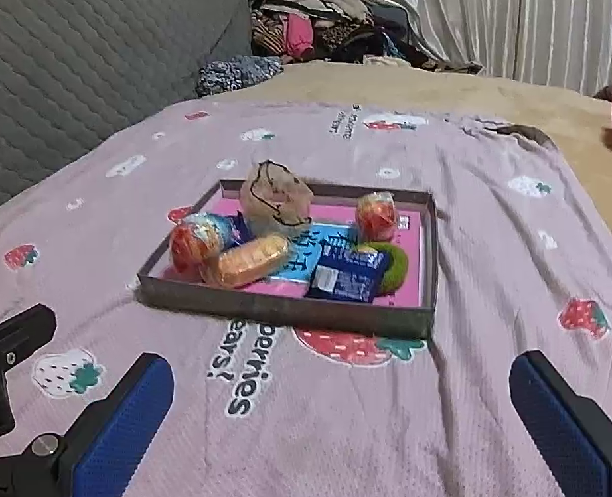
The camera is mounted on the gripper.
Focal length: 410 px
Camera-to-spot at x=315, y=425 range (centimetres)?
Approximately 27.7 centimetres.

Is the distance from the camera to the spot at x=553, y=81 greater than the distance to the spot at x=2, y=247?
Yep.

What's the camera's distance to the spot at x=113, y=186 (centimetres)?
Approximately 64.6 centimetres.

